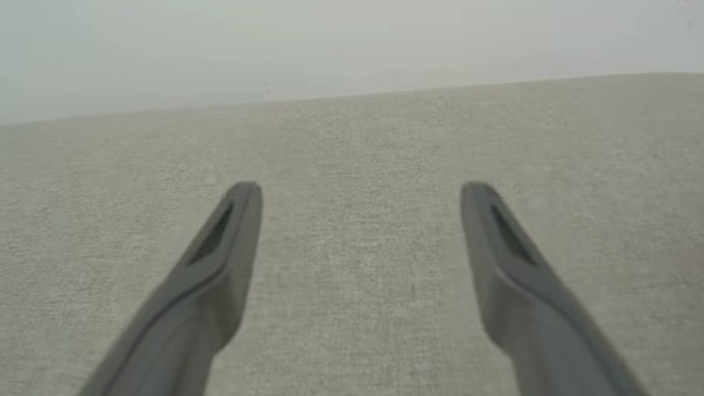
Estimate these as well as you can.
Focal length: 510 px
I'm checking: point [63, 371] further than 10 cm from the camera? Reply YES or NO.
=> YES
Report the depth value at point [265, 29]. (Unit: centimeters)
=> about 56.6 cm
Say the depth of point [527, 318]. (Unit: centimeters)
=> about 7.9 cm
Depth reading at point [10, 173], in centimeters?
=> about 37.7 cm
